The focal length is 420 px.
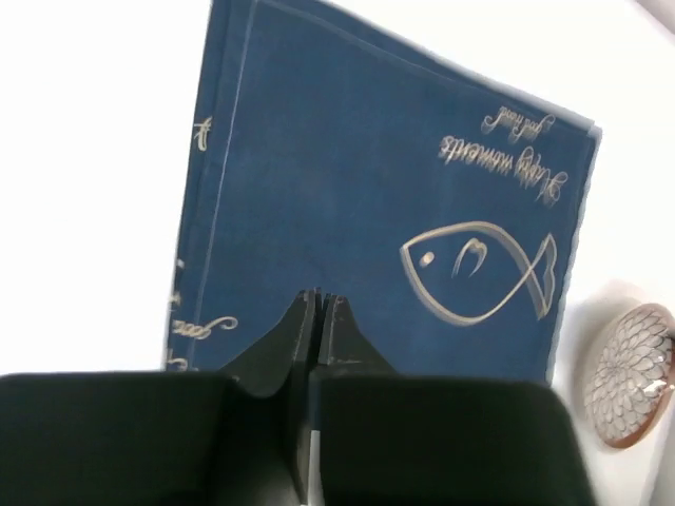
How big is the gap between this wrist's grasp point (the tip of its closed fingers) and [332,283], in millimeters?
225

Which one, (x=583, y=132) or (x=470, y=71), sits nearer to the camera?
(x=470, y=71)

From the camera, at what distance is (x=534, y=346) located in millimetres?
514

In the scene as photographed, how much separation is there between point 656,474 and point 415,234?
69.5 cm

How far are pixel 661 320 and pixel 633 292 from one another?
0.170ft

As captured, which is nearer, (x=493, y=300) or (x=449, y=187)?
(x=449, y=187)

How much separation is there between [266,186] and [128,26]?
0.469 ft

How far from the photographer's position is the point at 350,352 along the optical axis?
0.091 meters

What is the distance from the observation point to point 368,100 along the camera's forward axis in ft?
1.209

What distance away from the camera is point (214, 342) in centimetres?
33.1

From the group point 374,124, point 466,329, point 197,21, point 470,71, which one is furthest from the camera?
point 466,329

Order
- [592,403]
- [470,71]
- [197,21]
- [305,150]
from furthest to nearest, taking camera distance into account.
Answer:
[592,403], [470,71], [305,150], [197,21]

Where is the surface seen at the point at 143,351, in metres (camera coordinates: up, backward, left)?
(-0.072, -0.312, 0.147)

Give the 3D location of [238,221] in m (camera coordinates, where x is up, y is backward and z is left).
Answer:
(0.028, -0.330, 0.078)

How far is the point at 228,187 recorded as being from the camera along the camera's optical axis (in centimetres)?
32.3

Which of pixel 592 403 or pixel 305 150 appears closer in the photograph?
pixel 305 150

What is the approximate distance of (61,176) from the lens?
275 mm

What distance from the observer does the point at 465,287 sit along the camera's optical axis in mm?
449

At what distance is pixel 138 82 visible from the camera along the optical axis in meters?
0.288

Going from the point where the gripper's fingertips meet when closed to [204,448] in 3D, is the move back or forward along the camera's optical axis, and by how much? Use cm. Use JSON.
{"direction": "back", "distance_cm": 11.1}

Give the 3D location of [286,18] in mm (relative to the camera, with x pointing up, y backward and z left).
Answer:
(190, -327, 41)

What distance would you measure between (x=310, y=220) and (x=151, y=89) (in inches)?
6.09

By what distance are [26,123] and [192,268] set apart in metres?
0.140

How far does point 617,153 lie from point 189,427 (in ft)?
2.154

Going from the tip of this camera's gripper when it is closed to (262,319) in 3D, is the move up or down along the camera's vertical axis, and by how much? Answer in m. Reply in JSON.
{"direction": "down", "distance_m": 0.036}

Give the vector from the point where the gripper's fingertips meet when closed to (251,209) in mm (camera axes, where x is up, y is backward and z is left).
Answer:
(55, -184, 63)

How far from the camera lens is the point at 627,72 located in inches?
20.93
